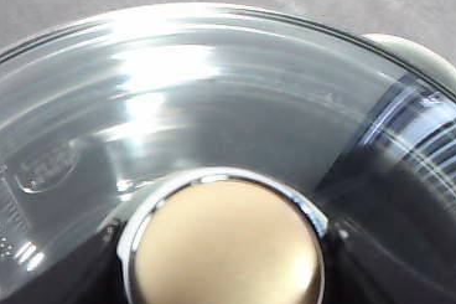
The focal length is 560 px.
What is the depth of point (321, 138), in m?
0.19
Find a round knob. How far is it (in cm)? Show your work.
Position in the image: (228, 259)
Edge pixels: (133, 274), (322, 274)
Size in pixels = 322 - 133 = 189 px
Real size ≈ 3.7 cm
Depth = focal length × real size / size in pixels = 560 × 3.7 / 189 = 11.0 cm
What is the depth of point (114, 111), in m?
0.19
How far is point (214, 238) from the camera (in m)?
0.11
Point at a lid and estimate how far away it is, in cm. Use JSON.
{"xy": [5, 173], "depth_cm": 17.8}
